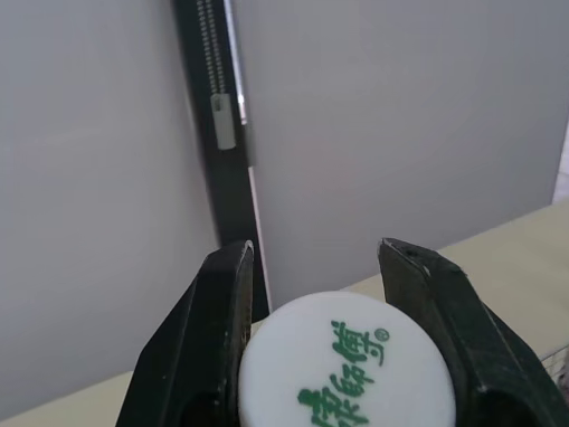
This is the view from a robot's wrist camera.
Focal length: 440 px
How long would a straight line from the spot at pixel (312, 0) to the white screw cap near (344, 394) be? (Unit: centimetres) Just the number. 64.4
The spot at pixel (169, 65) nearer to the lens than the white screw cap near (344, 394)? (yes/no) no
Is the spot at pixel (64, 1) at a shallower depth than the spot at pixel (312, 0)? (yes/no) yes
When you look at this picture and think about how far things are from the camera, which would you say is nearer, the spot at pixel (256, 62) or the spot at pixel (217, 288)? spot at pixel (217, 288)
how far apart the spot at pixel (247, 252) and the spot at pixel (217, 288)
(Unit: centimetres) Just the number. 1.7
how far the spot at pixel (226, 357) from the spot at pixel (64, 1)
(Unit: centimetres) Just the number. 57.3
How much distance separates the camera from the spot at pixel (226, 357)? (Unit: centimetres) Just the number. 6.2
